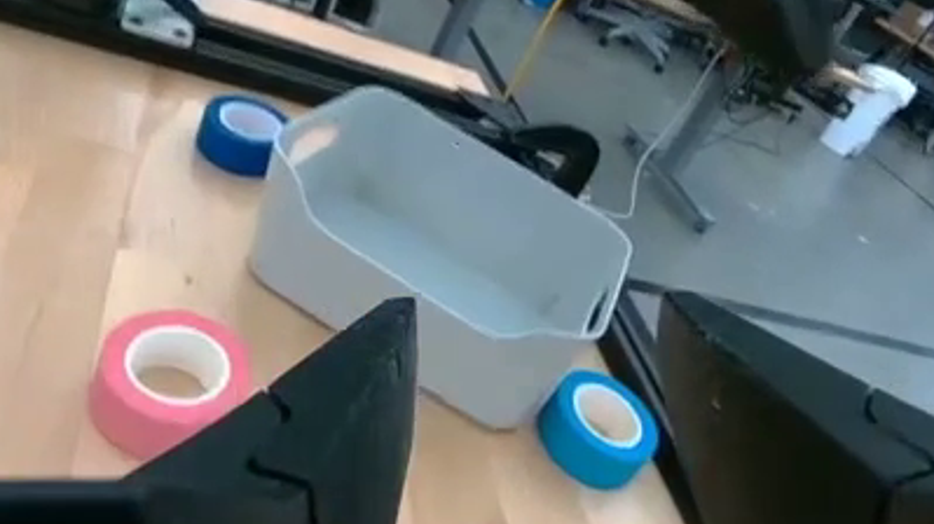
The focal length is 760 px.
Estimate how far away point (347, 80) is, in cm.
63.8
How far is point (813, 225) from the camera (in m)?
3.576
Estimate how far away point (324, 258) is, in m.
0.389
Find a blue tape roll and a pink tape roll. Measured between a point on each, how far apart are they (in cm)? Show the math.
Blue tape roll: at (595, 426), depth ≈ 40.1 cm
Pink tape roll: at (143, 419), depth ≈ 29.3 cm
Difference across the image ≈ 19.8 cm
Depth difference = 40.1 − 29.3 = 10.8 cm
Total distance = √(difference across the image² + depth difference²) = √(19.8² + 10.8²) = 22.6 cm
